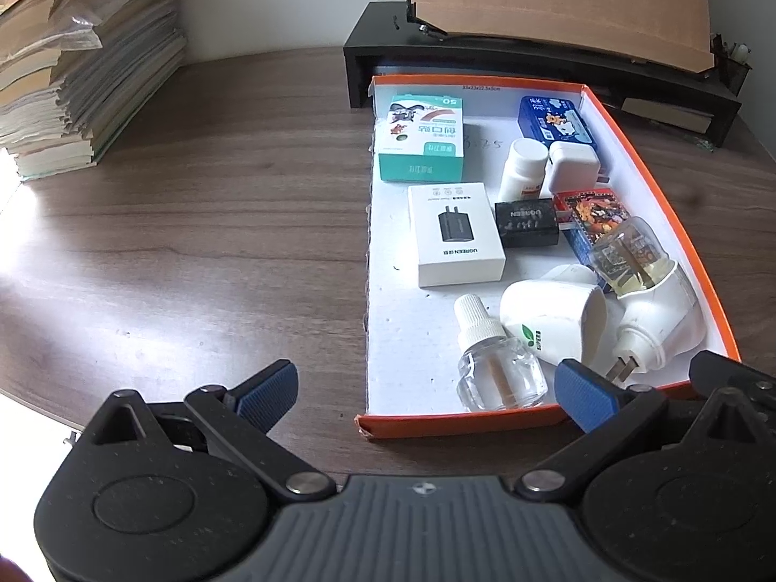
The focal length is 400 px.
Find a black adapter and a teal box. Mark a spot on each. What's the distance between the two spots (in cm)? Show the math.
Black adapter: pixel (526, 222), depth ≈ 27.9 cm
Teal box: pixel (421, 139), depth ≈ 32.5 cm
Offset in the image plane ≈ 10.7 cm
Depth offset = 32.5 − 27.9 = 4.6 cm
Total distance = √(offset in the image plane² + depth offset²) = √(10.7² + 4.6²) = 11.6 cm
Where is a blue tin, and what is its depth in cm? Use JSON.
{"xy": [555, 118], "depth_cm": 35.3}
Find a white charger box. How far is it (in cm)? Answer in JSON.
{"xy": [456, 241], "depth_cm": 26.4}
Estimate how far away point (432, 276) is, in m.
0.264
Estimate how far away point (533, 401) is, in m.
0.198
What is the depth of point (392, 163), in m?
0.321
